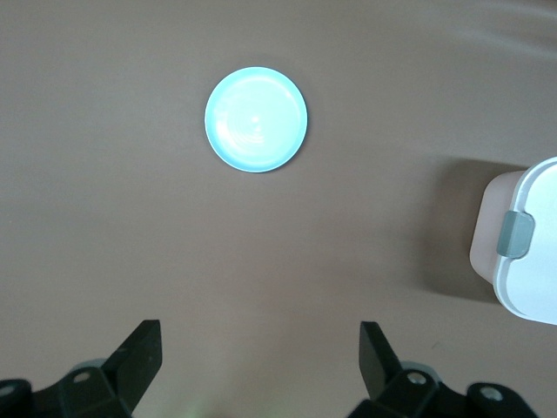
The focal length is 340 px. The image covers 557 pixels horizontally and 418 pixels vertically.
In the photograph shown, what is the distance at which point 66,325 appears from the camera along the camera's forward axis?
27.46 inches

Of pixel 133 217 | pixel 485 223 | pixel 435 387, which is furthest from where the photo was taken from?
pixel 133 217

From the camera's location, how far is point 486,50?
58.5cm

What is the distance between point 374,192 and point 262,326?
0.341m

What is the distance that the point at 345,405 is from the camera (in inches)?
26.77

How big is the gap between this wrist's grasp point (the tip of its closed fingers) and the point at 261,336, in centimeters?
54.3

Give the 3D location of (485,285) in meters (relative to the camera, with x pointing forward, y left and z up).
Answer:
(0.634, -0.386, -0.137)

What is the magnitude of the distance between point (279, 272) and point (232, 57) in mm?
409

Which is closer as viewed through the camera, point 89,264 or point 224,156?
point 224,156

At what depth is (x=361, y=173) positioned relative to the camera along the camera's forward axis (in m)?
0.624

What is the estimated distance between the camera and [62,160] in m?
0.656

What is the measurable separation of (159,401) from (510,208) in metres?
0.745

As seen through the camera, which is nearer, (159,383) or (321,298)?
(321,298)

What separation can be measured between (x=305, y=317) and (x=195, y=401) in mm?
296

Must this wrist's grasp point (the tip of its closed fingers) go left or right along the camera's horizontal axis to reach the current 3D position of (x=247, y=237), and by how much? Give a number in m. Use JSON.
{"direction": "left", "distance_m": 0.055}

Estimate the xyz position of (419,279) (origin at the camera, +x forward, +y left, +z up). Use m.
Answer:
(0.640, -0.262, -0.128)

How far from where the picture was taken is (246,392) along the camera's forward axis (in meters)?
0.690

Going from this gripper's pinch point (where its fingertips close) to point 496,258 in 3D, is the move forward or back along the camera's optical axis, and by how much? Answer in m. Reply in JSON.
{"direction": "forward", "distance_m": 0.341}

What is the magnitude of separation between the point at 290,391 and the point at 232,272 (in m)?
0.273

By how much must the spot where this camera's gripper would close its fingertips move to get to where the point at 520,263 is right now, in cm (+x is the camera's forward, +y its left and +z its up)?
(30.8, -34.7, -0.9)

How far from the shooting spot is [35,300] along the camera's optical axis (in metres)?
0.695

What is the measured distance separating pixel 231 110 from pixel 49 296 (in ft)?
1.758

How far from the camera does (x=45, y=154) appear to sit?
657 millimetres

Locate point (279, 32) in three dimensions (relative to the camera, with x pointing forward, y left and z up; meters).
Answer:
(0.603, 0.003, 0.324)

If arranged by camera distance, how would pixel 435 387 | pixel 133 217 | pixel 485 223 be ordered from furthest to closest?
pixel 133 217 → pixel 485 223 → pixel 435 387

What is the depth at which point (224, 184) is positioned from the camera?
64.2 cm

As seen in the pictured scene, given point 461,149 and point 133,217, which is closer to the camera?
point 461,149
